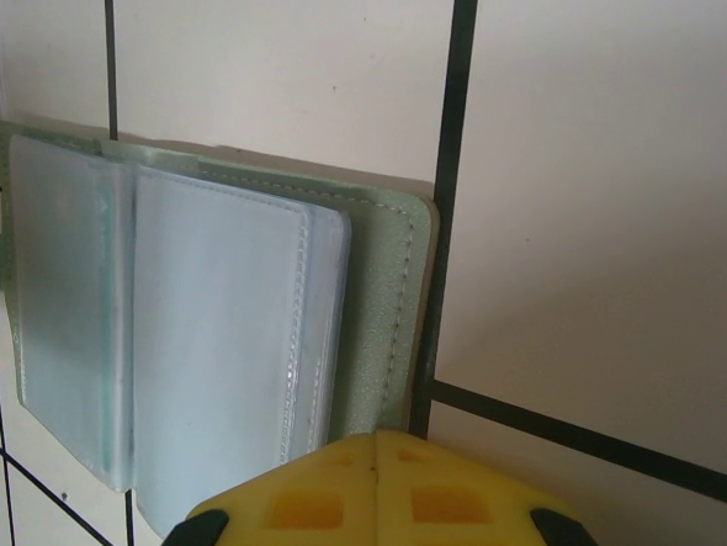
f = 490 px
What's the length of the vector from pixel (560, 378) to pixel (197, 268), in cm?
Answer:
It comes to 7.7cm.
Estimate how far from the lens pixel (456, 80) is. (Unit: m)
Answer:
Its depth is about 0.077m.
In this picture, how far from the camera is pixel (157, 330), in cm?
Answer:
Estimated at 12.1cm.
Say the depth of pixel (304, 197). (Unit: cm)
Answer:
That's 9.4cm.
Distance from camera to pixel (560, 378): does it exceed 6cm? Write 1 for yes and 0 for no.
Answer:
1
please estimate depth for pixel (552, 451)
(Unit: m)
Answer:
0.076m, roughly.
